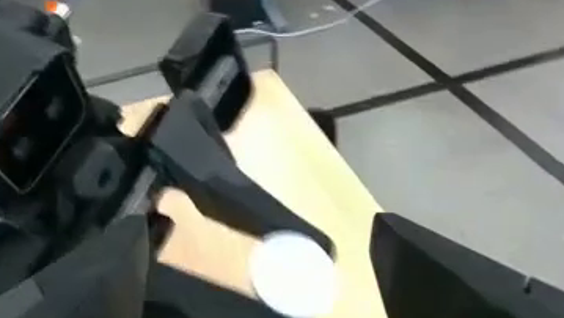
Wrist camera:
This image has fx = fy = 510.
Do you know how wide the white cap at (292, 269) is?
That'd be about 1.1 in.
If I'm looking through this camera, how far away is the white cap at (292, 269)?
Roughly 6.6 in from the viewpoint.
